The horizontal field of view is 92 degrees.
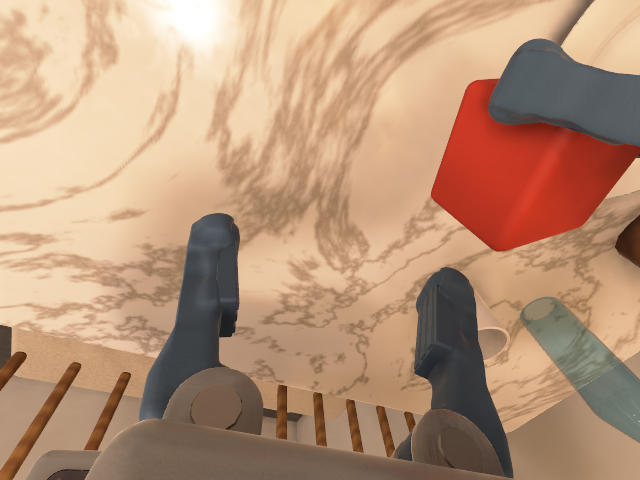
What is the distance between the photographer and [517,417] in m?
0.76

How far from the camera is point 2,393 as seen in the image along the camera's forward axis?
1.63 metres

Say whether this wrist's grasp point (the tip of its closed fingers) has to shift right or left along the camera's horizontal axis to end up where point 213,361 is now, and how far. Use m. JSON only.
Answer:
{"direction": "left", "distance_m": 0.029}

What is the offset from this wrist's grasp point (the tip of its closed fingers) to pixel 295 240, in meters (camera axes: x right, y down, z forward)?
(-0.038, -0.008, 0.291)

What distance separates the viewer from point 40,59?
0.921ft

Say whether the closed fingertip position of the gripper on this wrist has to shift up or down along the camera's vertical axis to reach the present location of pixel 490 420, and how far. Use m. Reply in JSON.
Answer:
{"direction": "down", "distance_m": 0.034}

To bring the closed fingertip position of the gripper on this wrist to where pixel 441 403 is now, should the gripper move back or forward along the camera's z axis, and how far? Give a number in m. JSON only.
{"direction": "back", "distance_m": 0.042}

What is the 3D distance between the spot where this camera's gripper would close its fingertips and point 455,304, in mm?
46

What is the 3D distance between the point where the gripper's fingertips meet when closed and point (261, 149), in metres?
0.26

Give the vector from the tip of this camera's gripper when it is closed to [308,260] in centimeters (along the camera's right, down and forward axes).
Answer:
(-2.1, 2.0, 31.1)

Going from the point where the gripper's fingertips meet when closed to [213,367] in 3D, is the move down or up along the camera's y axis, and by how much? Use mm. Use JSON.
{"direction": "down", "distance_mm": 19}

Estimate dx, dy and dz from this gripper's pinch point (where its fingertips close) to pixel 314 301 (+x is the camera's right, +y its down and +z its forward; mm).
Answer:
(-14, 86, 356)

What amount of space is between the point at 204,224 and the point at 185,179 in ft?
0.93

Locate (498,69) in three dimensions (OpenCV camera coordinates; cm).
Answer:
(18.3, -17.4, 31.8)

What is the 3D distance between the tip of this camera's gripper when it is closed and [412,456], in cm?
7.0

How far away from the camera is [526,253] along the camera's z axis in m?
0.46

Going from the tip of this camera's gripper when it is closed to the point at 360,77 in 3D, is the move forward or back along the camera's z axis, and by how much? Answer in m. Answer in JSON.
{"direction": "forward", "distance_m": 0.188}

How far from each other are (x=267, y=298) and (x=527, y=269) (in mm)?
402

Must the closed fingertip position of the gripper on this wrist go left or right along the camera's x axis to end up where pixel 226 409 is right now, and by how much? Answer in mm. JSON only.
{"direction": "left", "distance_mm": 23}

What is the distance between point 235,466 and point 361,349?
54.9 cm
